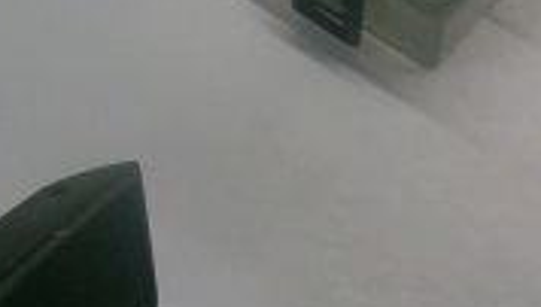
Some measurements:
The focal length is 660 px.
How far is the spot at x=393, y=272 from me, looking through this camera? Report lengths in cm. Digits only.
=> 19
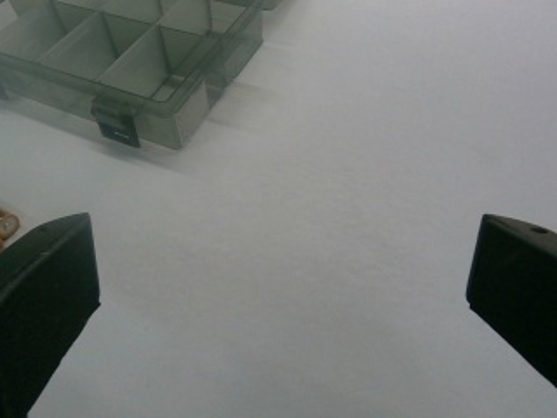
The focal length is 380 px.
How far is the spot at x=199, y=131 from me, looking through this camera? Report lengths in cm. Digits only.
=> 25
